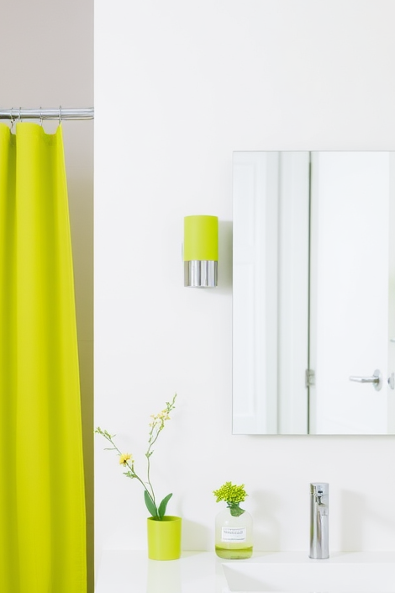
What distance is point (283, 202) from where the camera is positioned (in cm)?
227

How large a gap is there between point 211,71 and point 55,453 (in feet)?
3.69

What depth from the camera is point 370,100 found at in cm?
232

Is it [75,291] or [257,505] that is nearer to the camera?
[257,505]

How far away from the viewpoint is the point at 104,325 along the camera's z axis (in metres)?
2.27

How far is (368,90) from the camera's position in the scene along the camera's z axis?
2.33 metres

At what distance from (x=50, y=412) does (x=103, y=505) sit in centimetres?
43

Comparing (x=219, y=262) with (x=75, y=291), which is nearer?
(x=219, y=262)

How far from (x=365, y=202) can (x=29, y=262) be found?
0.94 meters

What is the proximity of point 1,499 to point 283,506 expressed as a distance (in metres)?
0.82

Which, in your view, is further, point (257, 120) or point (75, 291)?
point (75, 291)

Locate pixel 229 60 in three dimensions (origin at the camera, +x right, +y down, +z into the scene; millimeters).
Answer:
(77, -582, 2325)

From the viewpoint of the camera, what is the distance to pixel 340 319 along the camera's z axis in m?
2.24

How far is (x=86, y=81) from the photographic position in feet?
10.2

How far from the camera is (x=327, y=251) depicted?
2255 millimetres

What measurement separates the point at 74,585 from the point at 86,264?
3.56 feet

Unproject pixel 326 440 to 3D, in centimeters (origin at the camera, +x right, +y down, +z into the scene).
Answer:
(33, 36, 226)

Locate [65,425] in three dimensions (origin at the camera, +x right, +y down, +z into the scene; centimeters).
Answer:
(-38, 37, 254)

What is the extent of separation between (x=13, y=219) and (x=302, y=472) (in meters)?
1.10

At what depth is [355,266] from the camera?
225 cm

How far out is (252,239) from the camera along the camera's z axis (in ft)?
7.42
